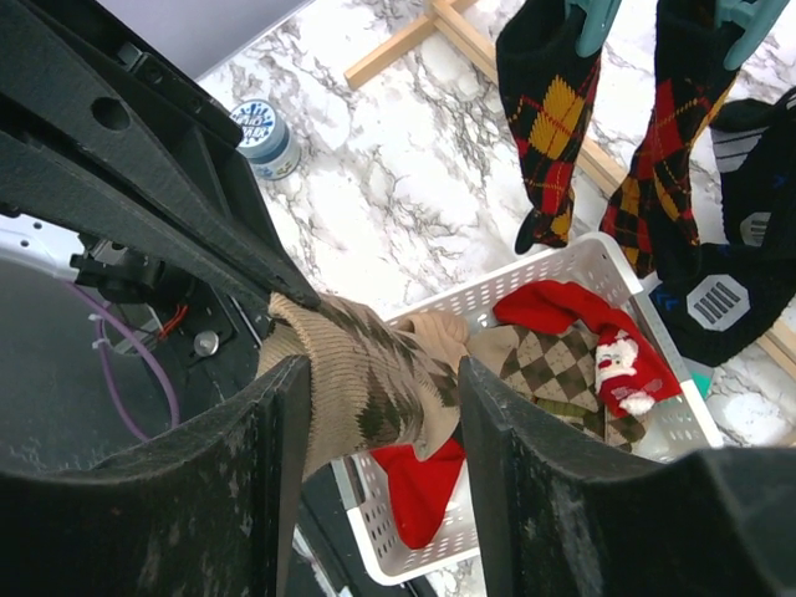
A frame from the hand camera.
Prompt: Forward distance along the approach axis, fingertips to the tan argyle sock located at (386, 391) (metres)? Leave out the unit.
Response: 0.010

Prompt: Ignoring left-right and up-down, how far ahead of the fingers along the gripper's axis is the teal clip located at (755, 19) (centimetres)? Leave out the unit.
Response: 11.0

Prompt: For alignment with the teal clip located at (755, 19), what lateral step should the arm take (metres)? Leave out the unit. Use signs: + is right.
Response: +0.136

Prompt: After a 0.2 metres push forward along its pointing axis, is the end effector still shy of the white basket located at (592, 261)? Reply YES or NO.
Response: YES

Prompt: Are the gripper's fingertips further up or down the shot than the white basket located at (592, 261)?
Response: down

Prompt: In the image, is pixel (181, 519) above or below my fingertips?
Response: below

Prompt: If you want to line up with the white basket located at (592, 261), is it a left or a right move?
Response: right

